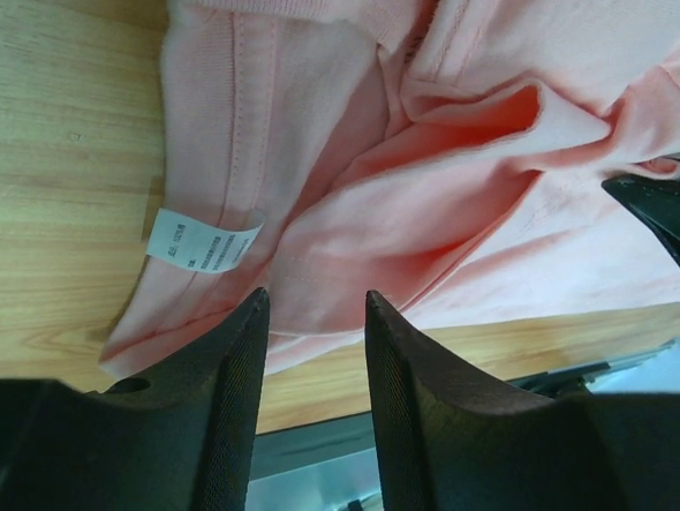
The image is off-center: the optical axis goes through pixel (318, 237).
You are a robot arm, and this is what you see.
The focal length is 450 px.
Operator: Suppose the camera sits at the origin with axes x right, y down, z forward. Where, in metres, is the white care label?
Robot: -0.039, 0.003, 0.144
